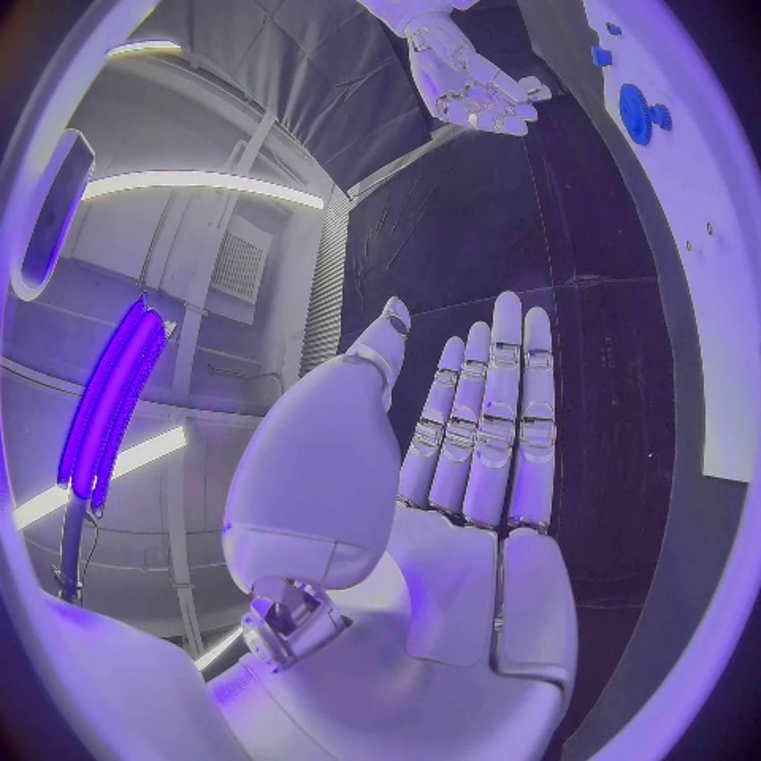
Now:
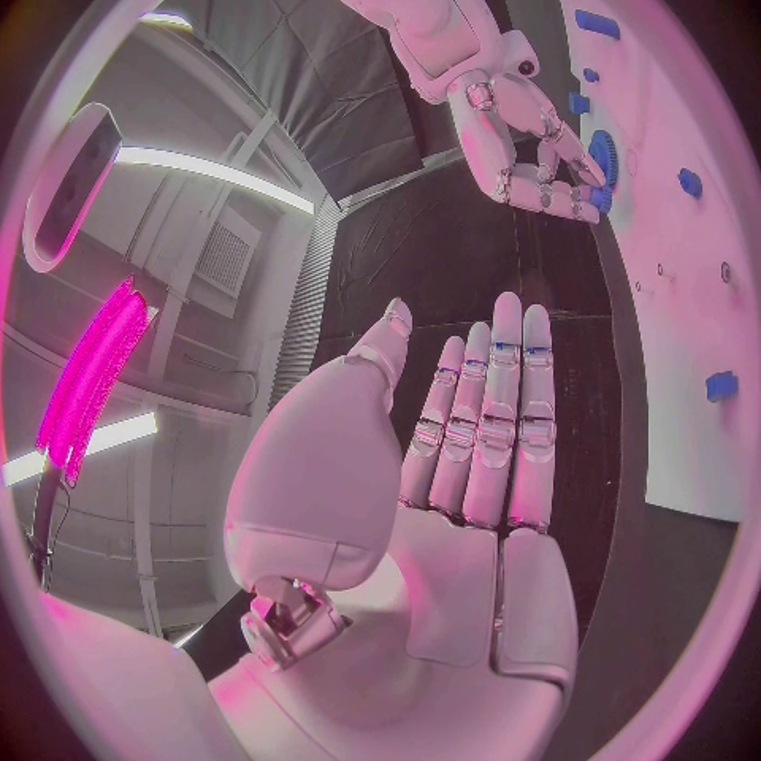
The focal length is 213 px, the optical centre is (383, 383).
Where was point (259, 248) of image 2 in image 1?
[271, 251]
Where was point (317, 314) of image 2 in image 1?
[337, 308]
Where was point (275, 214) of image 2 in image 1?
[284, 215]
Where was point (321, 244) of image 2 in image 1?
[333, 238]
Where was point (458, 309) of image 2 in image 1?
[483, 285]
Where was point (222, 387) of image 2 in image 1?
[248, 393]
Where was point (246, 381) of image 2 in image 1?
[271, 383]
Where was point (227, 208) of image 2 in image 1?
[235, 217]
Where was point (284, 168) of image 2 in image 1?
[288, 168]
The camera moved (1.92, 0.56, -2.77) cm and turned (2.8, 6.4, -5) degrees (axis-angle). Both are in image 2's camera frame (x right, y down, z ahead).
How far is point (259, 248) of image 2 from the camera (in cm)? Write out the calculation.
Match in image 1: (271, 251)
Lens distortion: too large to triangulate
Depth ≈ 166.7 cm
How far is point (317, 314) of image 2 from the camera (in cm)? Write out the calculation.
Match in image 1: (337, 308)
Lens distortion: too large to triangulate
Depth ≈ 129.5 cm
